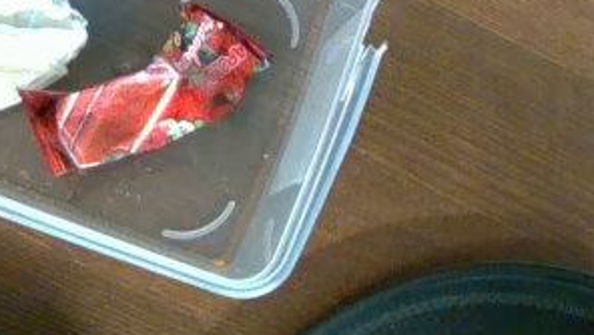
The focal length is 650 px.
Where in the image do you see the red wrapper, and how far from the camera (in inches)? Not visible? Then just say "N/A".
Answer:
x=145, y=97, 11.3 inches
